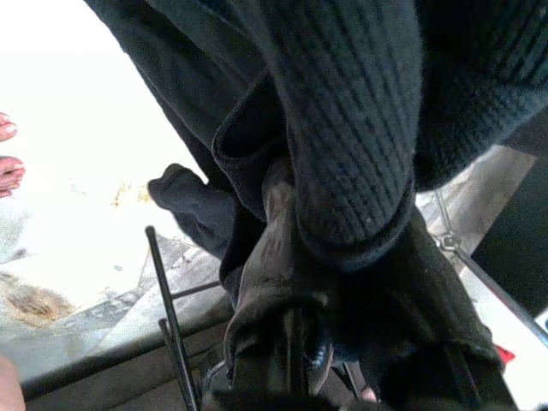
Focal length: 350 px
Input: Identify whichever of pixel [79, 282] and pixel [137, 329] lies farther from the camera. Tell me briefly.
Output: It's pixel [137, 329].
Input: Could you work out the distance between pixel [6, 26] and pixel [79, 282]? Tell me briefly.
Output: About 68 cm.
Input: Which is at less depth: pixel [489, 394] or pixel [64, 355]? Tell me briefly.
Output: Pixel [489, 394], it seems.
